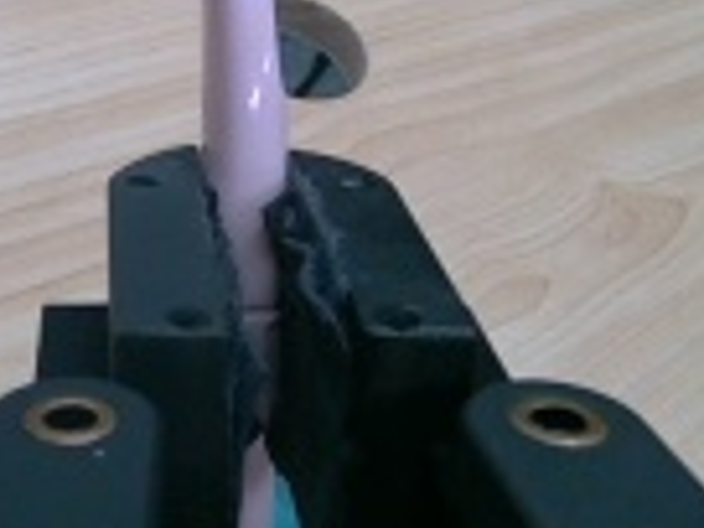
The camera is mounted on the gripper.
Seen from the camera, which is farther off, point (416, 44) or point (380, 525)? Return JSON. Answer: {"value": "point (416, 44)"}
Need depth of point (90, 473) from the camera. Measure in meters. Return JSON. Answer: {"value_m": 0.067}
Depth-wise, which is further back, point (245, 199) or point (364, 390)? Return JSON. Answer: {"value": "point (245, 199)"}
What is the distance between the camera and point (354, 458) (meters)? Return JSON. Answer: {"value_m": 0.082}
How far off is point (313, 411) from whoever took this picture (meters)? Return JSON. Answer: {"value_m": 0.088}
